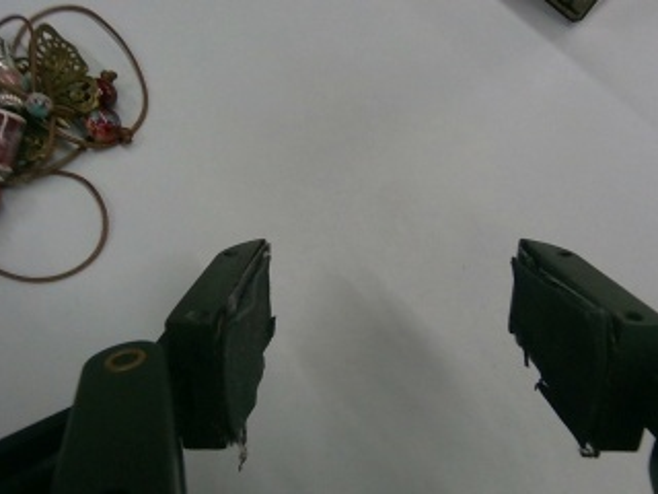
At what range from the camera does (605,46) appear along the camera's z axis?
20.0cm

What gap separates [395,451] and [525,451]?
0.04 meters

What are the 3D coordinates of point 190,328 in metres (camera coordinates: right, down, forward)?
(-0.020, 0.012, 0.067)

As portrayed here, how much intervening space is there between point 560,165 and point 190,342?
15.6 cm

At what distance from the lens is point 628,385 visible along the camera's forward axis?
6.5 centimetres

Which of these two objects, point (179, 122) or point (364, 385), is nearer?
point (364, 385)

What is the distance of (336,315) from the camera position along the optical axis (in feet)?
0.43

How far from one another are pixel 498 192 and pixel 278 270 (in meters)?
0.08

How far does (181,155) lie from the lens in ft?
0.47

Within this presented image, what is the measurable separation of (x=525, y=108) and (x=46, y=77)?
0.17 meters

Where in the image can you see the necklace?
(1, 114)

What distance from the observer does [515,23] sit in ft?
0.64

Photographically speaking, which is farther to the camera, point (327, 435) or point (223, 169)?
point (223, 169)

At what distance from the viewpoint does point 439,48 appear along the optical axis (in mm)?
180

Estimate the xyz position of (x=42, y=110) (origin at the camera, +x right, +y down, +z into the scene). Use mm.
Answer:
(-77, -37, 124)

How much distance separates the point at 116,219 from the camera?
5.18 inches

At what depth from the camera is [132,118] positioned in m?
0.14
